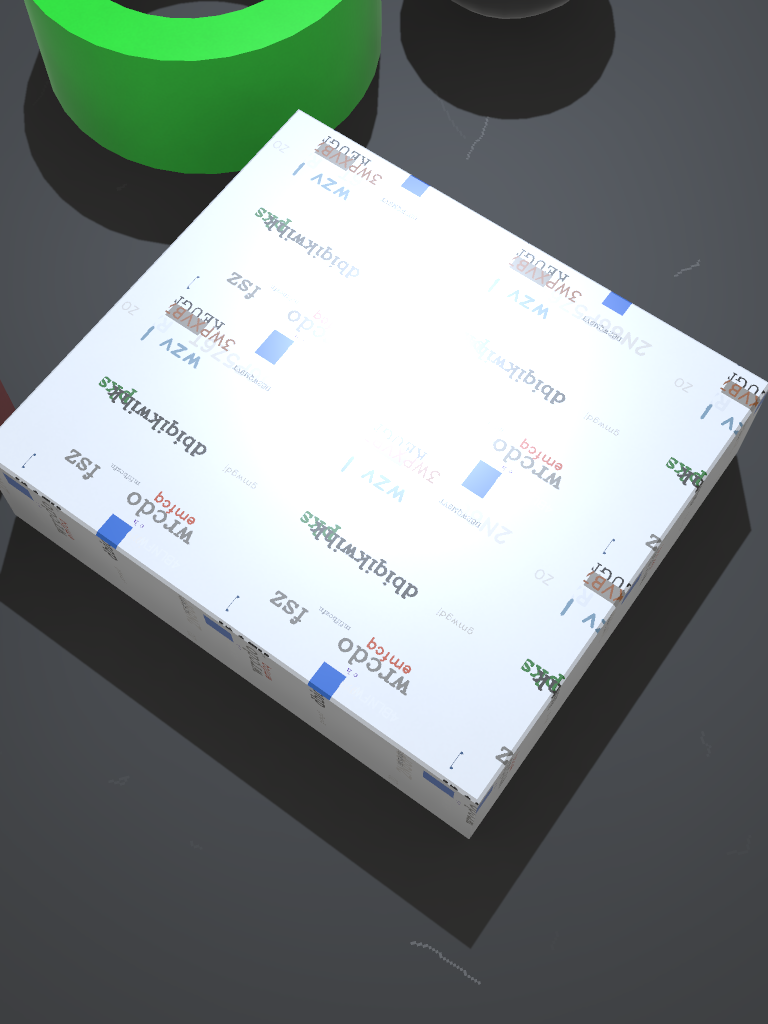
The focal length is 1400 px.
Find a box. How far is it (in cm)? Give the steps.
Location: (378, 460)
Edges: (217, 658), (511, 233)
Apparent size = sqrt((511 - 217)**2 + (658 - 233)**2) = 517 px
Actual size ~ 13.2 cm
Depth = focal length * actual size / apparent size = 1400 * 13.2 / 517 = 35.7 cm
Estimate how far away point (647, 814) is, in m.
0.34
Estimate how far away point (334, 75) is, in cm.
40.5
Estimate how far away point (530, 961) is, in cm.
32.5
